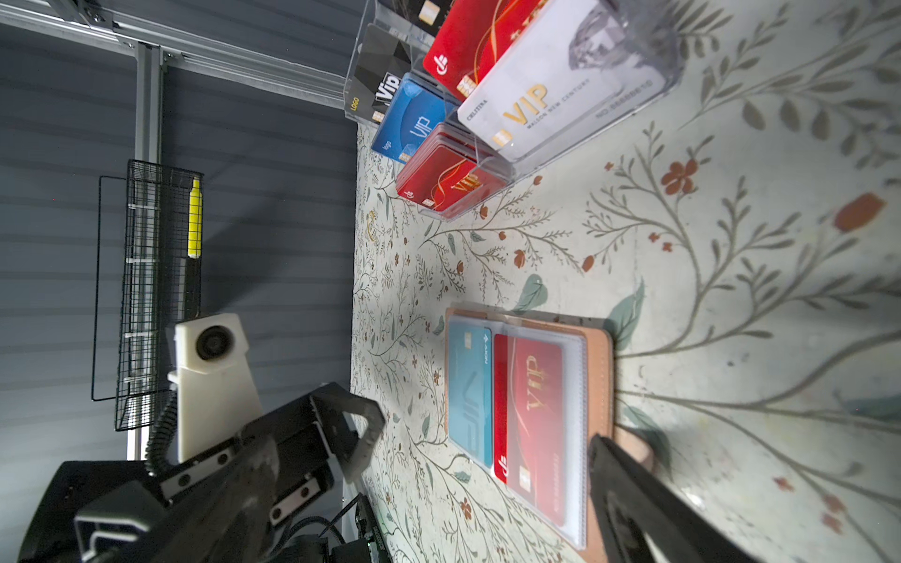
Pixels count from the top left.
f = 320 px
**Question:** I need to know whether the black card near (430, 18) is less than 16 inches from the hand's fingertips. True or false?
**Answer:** True

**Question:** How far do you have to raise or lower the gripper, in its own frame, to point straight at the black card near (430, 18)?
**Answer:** 5.0 inches up

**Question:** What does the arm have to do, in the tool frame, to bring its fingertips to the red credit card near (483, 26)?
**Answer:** 1.0 inches right, then 4.7 inches up, then 4.8 inches forward

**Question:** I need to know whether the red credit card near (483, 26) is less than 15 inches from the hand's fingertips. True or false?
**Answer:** True

